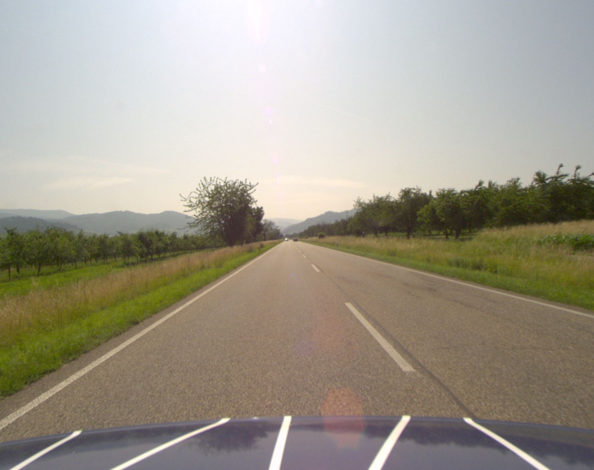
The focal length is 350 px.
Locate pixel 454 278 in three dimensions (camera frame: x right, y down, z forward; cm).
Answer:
(527, 145, 1190)

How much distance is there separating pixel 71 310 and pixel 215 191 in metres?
42.2

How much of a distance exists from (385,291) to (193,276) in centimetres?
1085

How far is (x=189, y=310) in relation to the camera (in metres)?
8.47

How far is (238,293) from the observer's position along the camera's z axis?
1096 cm

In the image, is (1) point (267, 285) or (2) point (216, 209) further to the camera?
(2) point (216, 209)

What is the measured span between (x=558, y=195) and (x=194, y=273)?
4633 centimetres

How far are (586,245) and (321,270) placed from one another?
578 inches

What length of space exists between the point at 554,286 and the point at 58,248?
1657 inches

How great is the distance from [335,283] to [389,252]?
15422mm

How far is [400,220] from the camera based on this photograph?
5443cm

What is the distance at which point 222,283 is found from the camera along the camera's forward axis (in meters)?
13.3

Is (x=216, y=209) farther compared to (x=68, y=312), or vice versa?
(x=216, y=209)

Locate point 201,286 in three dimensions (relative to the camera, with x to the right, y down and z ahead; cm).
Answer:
(-339, 182, 1227)

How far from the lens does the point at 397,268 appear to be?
1674 centimetres

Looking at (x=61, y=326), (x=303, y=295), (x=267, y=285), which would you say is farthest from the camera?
(x=267, y=285)

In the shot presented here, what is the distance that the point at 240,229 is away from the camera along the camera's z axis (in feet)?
162

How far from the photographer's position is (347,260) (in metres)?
23.2

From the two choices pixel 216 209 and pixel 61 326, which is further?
pixel 216 209

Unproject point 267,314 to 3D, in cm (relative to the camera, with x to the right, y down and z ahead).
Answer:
(-67, 177, 782)

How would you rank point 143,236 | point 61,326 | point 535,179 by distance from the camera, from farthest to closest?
point 143,236 > point 535,179 > point 61,326

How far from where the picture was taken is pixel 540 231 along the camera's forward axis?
29.1m

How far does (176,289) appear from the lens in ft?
40.2
